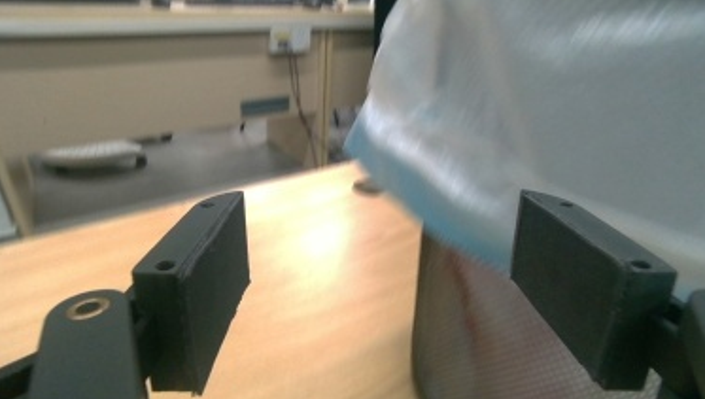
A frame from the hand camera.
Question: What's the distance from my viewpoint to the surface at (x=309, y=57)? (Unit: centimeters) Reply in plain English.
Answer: Relative to the camera, the surface at (x=309, y=57) sits at a depth of 173.5cm.

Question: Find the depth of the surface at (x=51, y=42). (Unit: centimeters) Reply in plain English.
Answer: The camera is separated from the surface at (x=51, y=42) by 119.4cm.

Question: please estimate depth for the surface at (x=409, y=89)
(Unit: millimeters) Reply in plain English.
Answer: Along the camera's viewing axis, the surface at (x=409, y=89) is 187mm out.

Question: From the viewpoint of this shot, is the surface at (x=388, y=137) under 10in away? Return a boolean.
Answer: True

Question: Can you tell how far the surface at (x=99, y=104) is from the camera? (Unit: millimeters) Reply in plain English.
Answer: Measured from the camera, the surface at (x=99, y=104) is 1345mm away.

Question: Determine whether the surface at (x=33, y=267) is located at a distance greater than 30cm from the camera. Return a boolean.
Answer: True

